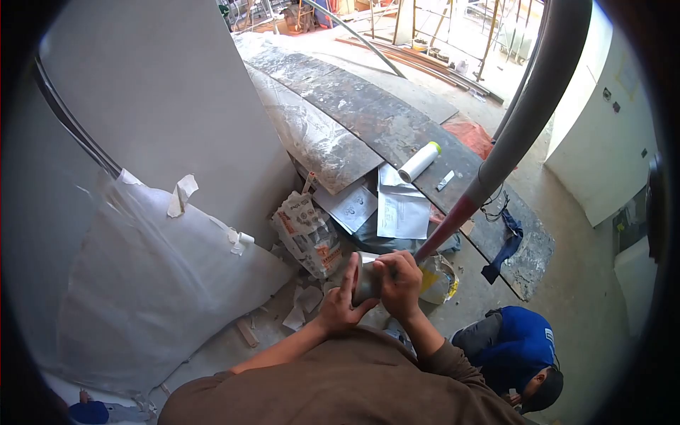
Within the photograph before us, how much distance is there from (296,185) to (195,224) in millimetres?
607

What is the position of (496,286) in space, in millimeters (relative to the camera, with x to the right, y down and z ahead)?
(1192, 561, 1165)

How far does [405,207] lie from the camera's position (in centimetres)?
103.0

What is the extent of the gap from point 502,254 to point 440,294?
0.601 metres

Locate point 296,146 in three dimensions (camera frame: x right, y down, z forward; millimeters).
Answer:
(-179, -324, 1097)

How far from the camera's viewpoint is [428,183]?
2.123 ft

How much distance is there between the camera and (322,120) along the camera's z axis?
3.963 feet

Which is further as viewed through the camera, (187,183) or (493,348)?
(493,348)

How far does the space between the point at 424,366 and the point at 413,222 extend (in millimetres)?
788

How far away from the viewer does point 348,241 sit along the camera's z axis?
1.227 meters

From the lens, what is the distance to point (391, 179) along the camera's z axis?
102.9cm

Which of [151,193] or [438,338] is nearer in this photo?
[438,338]

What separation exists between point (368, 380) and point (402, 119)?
836 millimetres

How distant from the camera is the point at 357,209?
1063mm

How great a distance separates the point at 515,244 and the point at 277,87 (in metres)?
1.633

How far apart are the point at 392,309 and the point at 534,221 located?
25.99 inches

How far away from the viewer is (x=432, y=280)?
1071mm

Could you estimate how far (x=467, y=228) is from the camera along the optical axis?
0.572 metres

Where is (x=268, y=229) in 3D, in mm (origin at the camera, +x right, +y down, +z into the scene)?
(-367, 126, 1252)

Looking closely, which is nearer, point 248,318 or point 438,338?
point 438,338

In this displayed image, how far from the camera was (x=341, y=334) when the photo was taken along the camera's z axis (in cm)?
36.1

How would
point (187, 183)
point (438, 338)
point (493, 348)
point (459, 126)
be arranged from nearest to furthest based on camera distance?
point (438, 338) → point (187, 183) → point (493, 348) → point (459, 126)

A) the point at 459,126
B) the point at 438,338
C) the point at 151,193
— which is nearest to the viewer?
the point at 438,338
